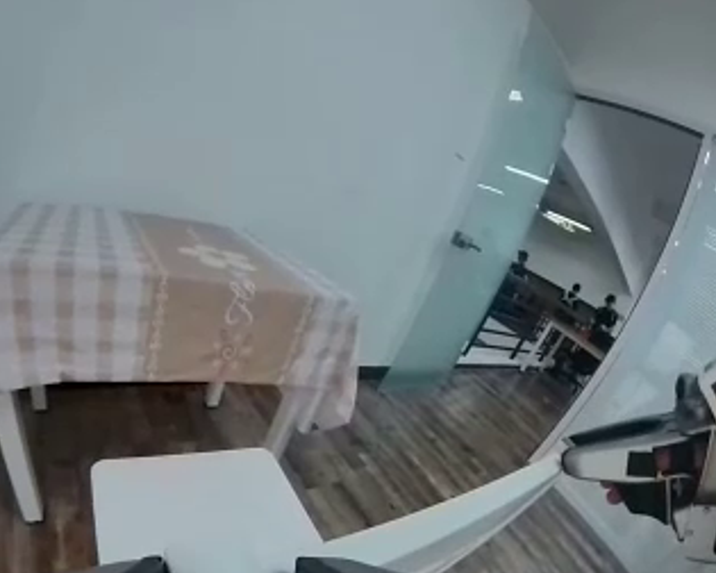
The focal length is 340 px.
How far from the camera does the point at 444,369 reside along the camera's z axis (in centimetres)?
262.7

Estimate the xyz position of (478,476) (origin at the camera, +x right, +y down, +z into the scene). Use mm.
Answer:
(732, 989, 1780)

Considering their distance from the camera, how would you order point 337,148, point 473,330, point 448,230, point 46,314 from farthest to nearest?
point 473,330, point 448,230, point 337,148, point 46,314

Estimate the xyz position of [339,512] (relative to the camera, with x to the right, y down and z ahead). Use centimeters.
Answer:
(-1.9, 80.9, 109.1)

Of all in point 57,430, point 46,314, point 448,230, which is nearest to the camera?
point 46,314

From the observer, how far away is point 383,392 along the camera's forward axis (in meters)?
2.164

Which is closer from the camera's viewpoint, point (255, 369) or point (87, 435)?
point (255, 369)

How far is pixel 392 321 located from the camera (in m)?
2.129

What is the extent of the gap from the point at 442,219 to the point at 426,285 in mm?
375

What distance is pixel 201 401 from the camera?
1307 mm

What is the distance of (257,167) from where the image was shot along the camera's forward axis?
4.153 ft

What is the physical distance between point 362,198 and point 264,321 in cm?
108.2

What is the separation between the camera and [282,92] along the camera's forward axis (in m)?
1.229

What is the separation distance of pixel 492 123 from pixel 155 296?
6.650 ft

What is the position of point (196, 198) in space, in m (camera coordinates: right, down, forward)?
(-0.536, -0.333, 1.141)

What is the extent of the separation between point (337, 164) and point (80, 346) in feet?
4.117

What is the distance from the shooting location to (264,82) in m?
1.173

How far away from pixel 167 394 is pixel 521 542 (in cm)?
187.7

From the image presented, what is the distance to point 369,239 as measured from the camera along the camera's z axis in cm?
176.3

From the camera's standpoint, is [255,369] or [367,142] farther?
[367,142]

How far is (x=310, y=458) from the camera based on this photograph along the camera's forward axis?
1.297 metres

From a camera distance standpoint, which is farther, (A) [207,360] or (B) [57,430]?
(B) [57,430]

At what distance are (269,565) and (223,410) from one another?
1.426 m
